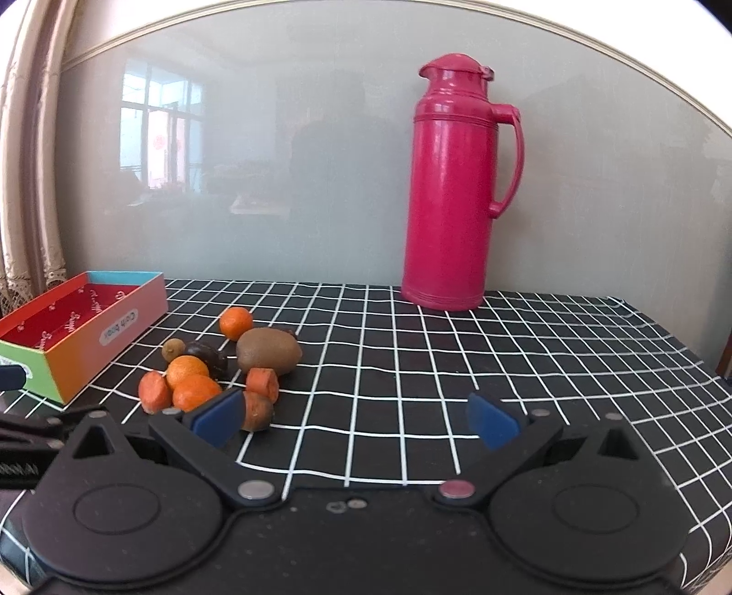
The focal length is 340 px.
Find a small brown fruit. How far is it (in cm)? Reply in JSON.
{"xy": [260, 412], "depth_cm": 23.8}
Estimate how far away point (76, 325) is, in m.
0.369
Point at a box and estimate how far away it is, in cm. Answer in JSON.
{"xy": [92, 321], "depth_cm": 27.3}
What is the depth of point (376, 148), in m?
0.524
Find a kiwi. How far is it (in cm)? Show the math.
Location: (265, 346)
Edge pixels: (236, 350), (302, 352)
Apparent size = √((302 - 236)² + (352 - 350)²) = 66 px
Real size ≈ 6.2 cm
Distance = focal length × real size / apparent size = 340 × 6.2 / 66 = 31.9 cm
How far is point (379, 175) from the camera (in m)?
0.541
